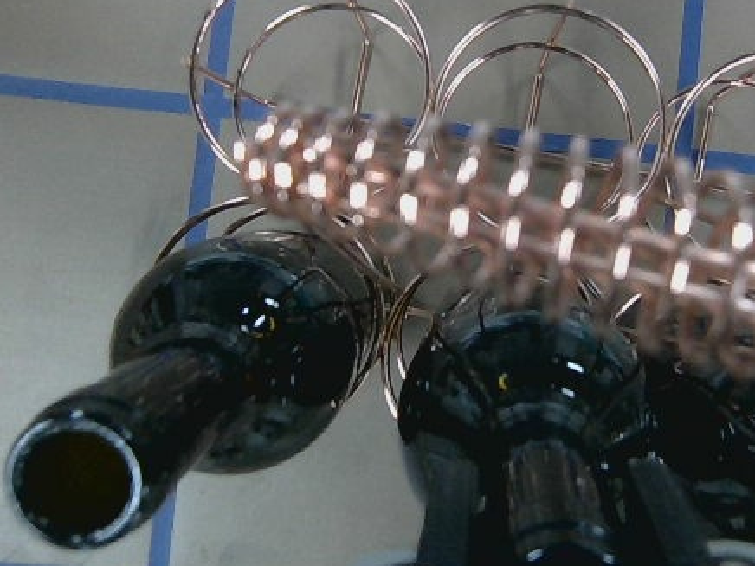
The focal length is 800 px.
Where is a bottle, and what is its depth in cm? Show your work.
Pixel: (245, 336)
Opposite edges: (113, 333), (280, 460)
Apparent size = sqrt((280 - 113)^2 + (460 - 333)^2) = 210 px
True size ≈ 6.1 cm
Distance = focal length * true size / apparent size = 800 * 6.1 / 210 = 23.2 cm
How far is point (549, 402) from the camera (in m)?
0.194
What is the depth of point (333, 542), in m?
0.393
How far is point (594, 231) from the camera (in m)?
0.177
